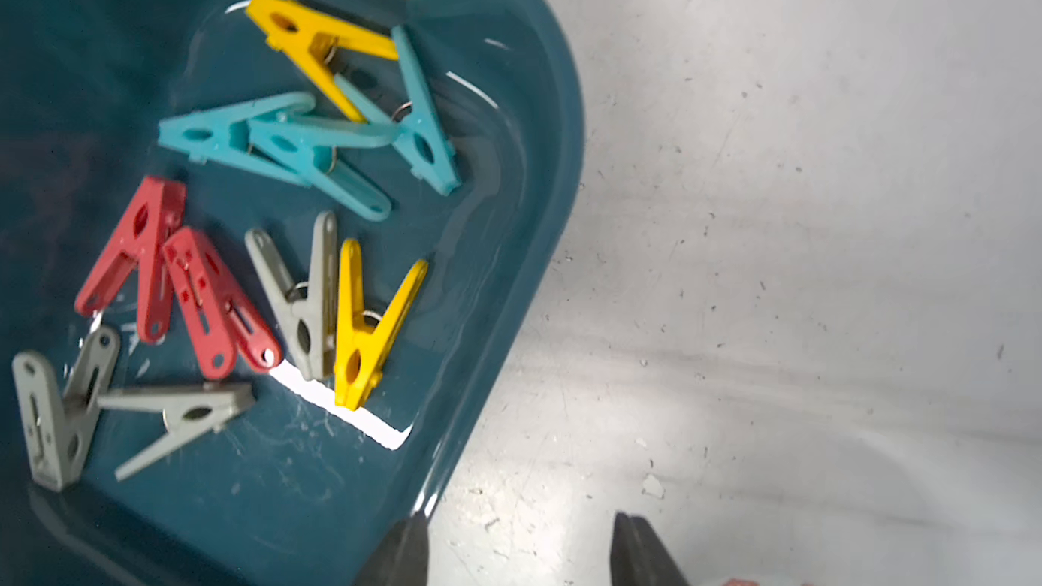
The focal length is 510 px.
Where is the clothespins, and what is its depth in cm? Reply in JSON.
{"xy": [212, 294], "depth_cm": 17.9}
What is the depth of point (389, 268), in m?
0.183
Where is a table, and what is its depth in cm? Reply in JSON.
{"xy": [910, 198], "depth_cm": 17.6}
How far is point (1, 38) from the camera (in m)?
0.139
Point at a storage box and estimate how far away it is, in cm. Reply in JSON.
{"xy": [50, 3], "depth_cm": 14.4}
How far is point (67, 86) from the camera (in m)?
0.158
